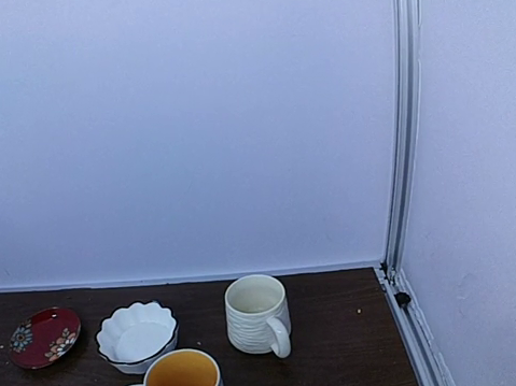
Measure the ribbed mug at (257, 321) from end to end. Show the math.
Actual span ~ 12.4 cm
Edges: (255, 274), (260, 354)
Span in the image = sqrt((260 - 255)**2 + (354 - 274)**2) = 80 px
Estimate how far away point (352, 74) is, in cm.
53.2
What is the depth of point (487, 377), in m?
0.37
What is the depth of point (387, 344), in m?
0.53
